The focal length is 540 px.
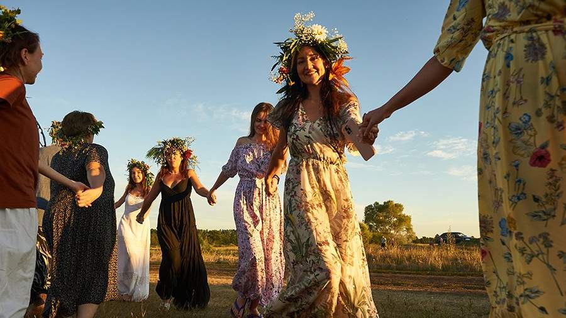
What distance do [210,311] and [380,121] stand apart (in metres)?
5.53

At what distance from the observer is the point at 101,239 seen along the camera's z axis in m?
5.62

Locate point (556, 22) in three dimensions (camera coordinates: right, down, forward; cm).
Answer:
(105, -52, 205)

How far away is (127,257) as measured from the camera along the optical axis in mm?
10117

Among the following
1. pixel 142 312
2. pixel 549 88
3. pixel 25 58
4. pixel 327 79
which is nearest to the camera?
pixel 549 88

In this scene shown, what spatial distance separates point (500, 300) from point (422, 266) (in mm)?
14134

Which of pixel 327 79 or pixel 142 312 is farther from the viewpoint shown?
pixel 142 312

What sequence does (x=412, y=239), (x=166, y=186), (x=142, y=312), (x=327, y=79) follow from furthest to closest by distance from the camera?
(x=412, y=239), (x=166, y=186), (x=142, y=312), (x=327, y=79)

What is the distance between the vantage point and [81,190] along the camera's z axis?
4.58 metres

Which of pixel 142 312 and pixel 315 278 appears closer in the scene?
pixel 315 278

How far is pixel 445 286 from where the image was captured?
36.0ft

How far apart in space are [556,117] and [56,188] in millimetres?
5162

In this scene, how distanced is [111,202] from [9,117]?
2.47 metres

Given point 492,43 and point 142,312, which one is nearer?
point 492,43

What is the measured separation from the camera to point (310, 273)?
4184mm

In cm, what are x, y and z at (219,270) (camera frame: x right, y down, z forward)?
(-201, 352, 1692)

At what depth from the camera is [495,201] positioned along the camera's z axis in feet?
7.09

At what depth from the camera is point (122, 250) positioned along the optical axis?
10.3m

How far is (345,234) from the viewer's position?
4.34 metres

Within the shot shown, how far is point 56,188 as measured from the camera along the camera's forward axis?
19.0 ft

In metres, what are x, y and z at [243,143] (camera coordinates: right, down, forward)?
(-0.58, -0.22, 7.81)

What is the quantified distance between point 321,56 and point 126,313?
14.2ft

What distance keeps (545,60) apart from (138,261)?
923 centimetres
